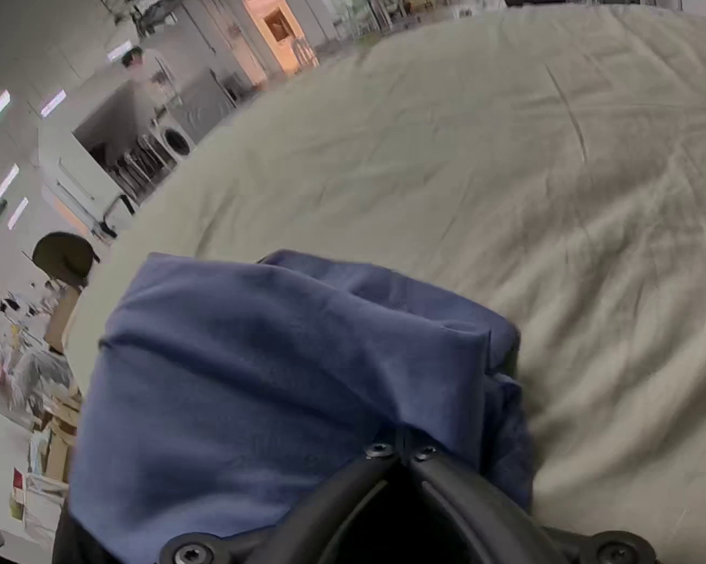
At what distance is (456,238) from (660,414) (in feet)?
0.388

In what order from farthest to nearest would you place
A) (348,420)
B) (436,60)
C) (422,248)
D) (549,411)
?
1. (436,60)
2. (422,248)
3. (348,420)
4. (549,411)

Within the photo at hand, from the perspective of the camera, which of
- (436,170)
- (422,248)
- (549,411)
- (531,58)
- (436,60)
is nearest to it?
(549,411)

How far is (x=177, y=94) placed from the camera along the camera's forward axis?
2.062 metres

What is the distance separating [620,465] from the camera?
0.057m

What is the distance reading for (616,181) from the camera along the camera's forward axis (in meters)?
0.115

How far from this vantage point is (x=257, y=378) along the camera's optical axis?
0.135 m

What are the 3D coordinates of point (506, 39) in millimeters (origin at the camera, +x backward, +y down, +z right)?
(-321, -365, 204)

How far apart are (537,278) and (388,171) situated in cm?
13.6

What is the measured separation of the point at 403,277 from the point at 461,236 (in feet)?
0.118

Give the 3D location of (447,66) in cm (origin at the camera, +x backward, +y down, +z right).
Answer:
(-31.5, -27.4, 10.6)

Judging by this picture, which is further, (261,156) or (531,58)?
(261,156)

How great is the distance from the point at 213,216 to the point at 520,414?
36.1 centimetres

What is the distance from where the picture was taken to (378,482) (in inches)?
2.75

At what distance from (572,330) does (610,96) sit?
0.218 metres

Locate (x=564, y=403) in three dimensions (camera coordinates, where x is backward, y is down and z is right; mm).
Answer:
(-80, 40, 69)

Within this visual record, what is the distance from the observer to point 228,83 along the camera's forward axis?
20.039 feet

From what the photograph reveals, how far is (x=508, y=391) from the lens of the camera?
90mm

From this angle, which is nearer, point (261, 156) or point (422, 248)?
point (422, 248)

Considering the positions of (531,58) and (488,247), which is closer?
(488,247)

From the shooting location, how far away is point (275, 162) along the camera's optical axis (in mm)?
343

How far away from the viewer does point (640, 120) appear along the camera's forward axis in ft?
0.417

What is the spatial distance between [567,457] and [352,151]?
265 millimetres
